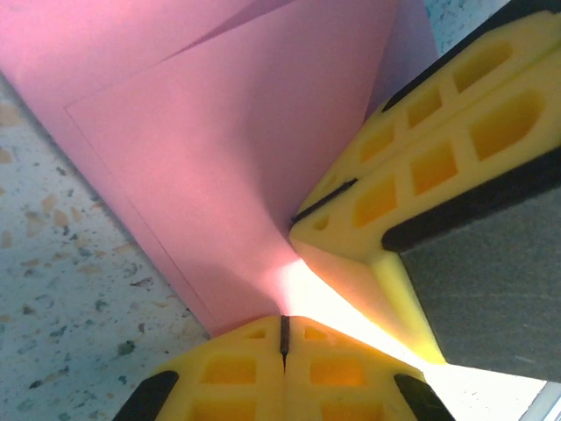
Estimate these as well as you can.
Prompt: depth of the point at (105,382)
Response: The point at (105,382) sits about 75 mm away.

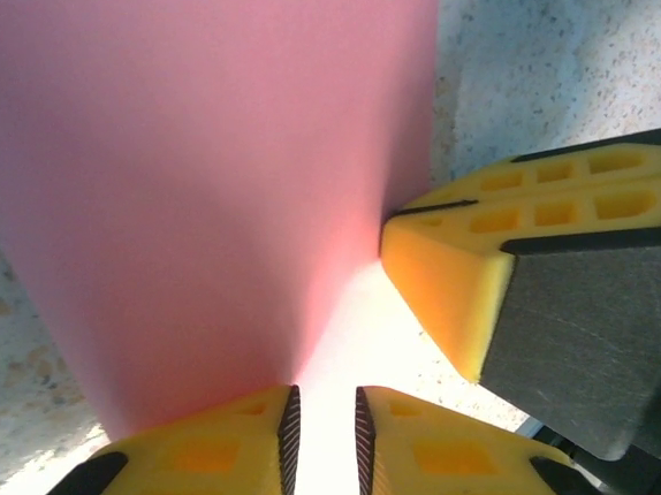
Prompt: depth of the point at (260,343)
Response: The point at (260,343) sits about 103 mm away.

